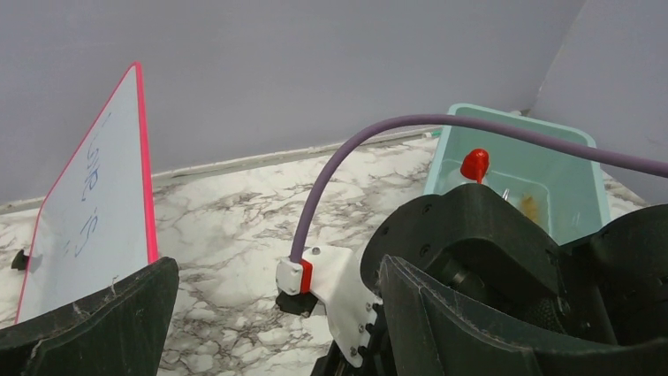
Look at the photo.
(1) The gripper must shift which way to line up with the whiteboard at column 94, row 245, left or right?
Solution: left
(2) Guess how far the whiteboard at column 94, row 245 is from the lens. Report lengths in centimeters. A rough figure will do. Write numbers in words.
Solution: thirty-six centimetres
